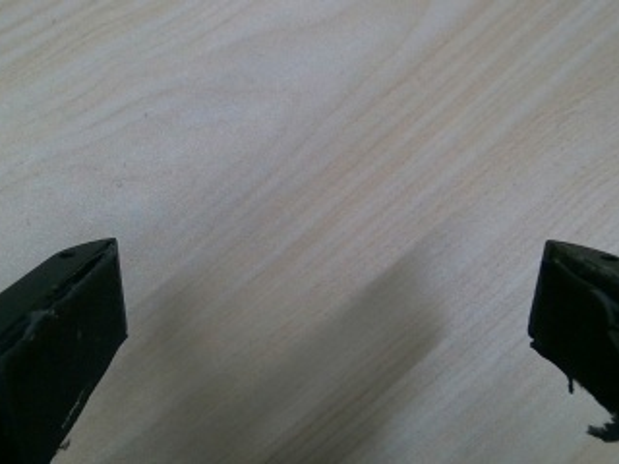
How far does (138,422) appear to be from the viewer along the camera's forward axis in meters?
0.105

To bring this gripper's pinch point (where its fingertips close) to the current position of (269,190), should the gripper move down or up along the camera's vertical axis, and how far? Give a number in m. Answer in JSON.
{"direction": "up", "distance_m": 0.019}

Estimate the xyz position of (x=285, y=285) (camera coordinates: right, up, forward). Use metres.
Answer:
(-0.007, -0.015, 0.116)

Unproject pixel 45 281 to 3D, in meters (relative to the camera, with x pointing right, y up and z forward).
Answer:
(-0.044, -0.008, 0.067)

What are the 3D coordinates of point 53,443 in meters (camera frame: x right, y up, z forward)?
(-0.041, -0.034, 0.065)

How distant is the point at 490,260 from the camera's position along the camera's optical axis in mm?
125

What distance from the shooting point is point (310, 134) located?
124 millimetres

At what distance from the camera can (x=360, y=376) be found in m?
0.114

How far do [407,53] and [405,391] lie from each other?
0.101m

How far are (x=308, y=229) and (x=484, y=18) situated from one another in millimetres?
92

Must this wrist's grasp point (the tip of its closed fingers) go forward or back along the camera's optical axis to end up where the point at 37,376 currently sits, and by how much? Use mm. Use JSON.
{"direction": "back", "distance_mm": 54}

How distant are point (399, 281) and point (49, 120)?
0.109 meters

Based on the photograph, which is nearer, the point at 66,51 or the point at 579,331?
the point at 579,331

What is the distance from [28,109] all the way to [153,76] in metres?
0.036

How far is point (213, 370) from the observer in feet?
0.359

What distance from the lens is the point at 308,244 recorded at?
118mm

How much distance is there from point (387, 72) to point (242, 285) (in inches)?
3.09

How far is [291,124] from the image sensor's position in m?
0.124

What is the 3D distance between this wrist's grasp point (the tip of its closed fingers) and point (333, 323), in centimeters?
1.8

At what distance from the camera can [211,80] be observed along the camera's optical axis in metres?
0.123

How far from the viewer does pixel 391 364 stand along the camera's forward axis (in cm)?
11.6

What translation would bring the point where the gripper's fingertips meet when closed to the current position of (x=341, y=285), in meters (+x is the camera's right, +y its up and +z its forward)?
(0.005, -0.007, 0.004)

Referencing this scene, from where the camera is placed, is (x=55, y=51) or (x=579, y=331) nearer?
(x=579, y=331)
